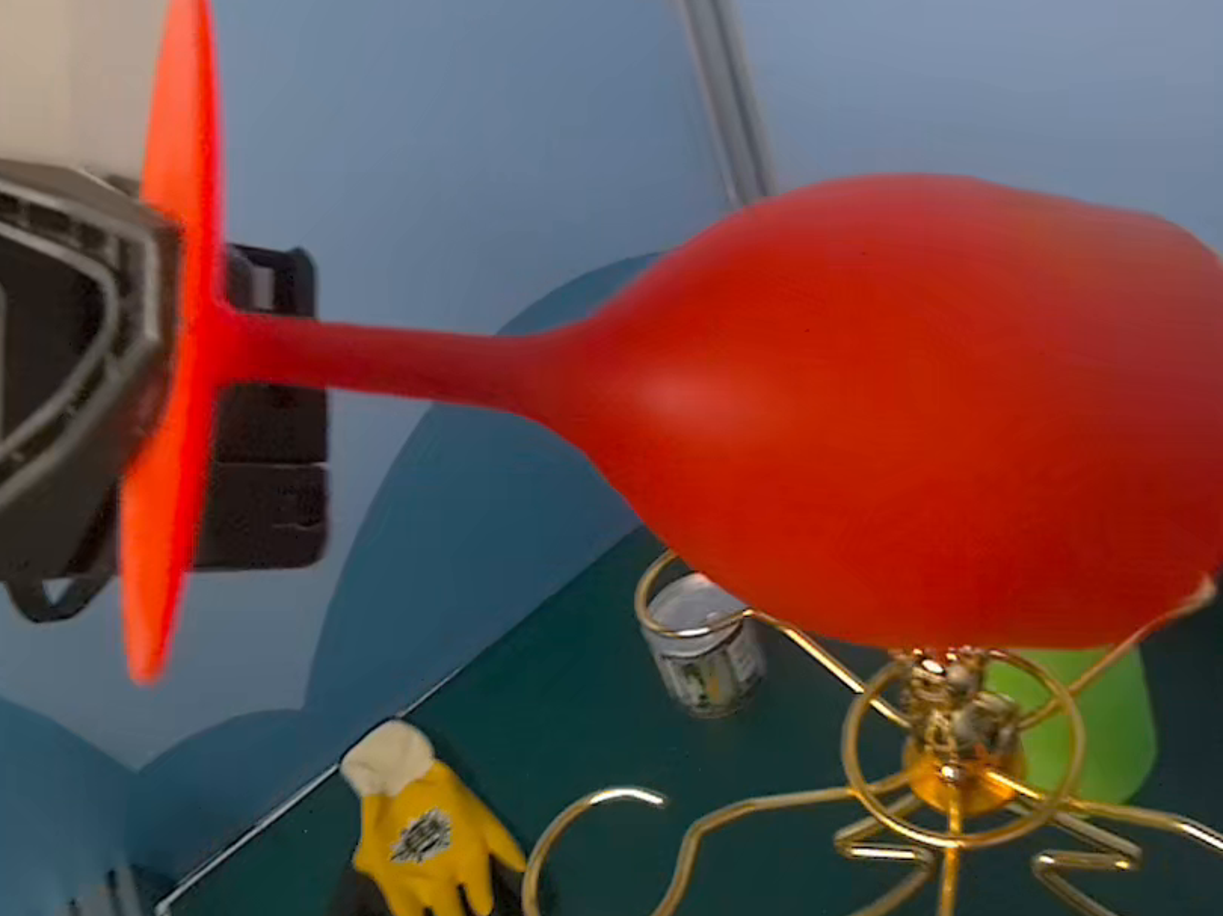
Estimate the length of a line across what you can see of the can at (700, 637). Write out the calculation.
Physical span ≈ 9.4 cm
Opposite edges: (672, 581), (735, 708)
Span in the image = √((735 − 672)² + (708 − 581)²) = 142 px
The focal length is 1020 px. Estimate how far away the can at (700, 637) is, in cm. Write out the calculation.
Depth = focal length × physical span ÷ span in the image = 1020 × 9.4 ÷ 142 = 67.5 cm
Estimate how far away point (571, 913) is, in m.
0.642
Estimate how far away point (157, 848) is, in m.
0.829
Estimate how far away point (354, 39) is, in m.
0.721
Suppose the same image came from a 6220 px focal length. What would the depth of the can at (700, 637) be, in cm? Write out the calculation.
Depth = focal length × physical span ÷ span in the image = 6220 × 9.4 ÷ 142 = 411.7 cm
